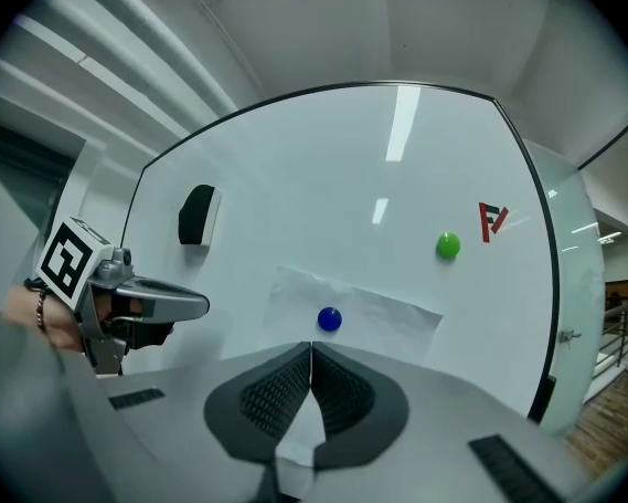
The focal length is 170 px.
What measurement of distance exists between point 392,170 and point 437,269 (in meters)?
0.149

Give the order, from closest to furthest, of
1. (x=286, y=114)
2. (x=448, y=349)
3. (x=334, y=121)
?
1. (x=448, y=349)
2. (x=334, y=121)
3. (x=286, y=114)

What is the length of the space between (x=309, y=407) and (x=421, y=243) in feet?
0.876

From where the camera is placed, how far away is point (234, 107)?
0.596 metres

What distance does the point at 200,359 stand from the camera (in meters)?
0.238

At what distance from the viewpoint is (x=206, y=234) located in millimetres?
260

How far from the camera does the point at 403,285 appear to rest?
18.8 centimetres

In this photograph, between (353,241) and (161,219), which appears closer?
(353,241)

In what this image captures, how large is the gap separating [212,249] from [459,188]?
1.341ft

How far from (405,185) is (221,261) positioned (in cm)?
31.0

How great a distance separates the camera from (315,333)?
0.664 feet

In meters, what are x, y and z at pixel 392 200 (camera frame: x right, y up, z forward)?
(0.106, 0.069, 0.211)

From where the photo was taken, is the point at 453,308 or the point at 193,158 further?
the point at 193,158

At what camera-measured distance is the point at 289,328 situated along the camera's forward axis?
212 mm

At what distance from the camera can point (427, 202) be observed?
7.81 inches

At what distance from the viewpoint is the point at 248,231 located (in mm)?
257

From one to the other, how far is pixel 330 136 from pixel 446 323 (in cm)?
32.8

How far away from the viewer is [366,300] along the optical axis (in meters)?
0.196

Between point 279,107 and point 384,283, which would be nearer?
point 384,283

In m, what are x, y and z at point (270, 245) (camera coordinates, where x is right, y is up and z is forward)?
(-0.064, 0.008, 0.242)

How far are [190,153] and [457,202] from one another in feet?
1.991

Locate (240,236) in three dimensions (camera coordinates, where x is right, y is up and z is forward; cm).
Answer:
(-12.1, 2.6, 26.0)

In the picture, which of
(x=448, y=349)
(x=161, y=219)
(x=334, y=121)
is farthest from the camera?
(x=161, y=219)
